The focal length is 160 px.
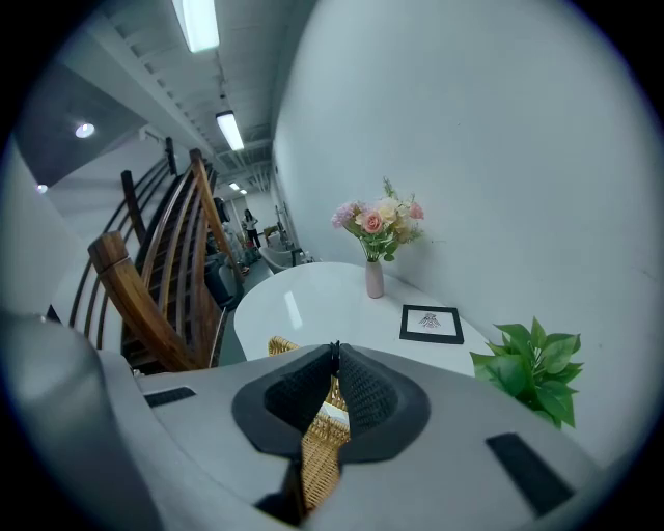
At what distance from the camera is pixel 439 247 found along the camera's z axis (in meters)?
0.376

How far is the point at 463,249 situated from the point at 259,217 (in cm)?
476.4

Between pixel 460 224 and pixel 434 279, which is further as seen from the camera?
pixel 434 279

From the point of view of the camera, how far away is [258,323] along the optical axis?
508 millimetres

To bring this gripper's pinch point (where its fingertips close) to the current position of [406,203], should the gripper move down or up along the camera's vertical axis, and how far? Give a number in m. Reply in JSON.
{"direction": "up", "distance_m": 0.203}

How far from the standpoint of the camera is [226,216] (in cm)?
343.7

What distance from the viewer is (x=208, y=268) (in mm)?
1734

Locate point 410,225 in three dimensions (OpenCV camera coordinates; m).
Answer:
(0.181, -0.107, 0.360)

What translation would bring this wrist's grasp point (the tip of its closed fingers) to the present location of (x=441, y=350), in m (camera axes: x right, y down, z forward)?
(0.249, 0.135, 0.195)

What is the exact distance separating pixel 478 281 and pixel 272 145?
355.2 centimetres

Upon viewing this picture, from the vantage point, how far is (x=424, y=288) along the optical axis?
473 mm

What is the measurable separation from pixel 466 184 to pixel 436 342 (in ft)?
1.194

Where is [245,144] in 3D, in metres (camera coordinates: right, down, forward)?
(-1.777, -2.419, 2.330)

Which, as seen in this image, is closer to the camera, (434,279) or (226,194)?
(434,279)

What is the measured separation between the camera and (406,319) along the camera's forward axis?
39.3 centimetres

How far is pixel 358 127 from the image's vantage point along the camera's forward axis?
0.457 metres

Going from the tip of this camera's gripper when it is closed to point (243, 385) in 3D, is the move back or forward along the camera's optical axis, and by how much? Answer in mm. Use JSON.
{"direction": "back", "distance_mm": 58}

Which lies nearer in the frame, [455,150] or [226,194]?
[455,150]

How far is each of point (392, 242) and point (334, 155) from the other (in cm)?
58.5

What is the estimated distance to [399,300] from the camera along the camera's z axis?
47.9 centimetres

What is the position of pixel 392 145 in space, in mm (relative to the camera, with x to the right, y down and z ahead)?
(163, -361, 377)

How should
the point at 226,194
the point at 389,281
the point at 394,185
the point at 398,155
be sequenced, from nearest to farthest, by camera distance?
the point at 398,155 < the point at 394,185 < the point at 389,281 < the point at 226,194

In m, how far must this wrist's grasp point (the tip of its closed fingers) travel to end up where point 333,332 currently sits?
0.340

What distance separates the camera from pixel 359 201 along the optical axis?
389 millimetres

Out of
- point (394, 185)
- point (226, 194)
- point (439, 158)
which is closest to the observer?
point (439, 158)

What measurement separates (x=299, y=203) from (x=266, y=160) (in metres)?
2.985

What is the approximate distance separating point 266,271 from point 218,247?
1.019 metres
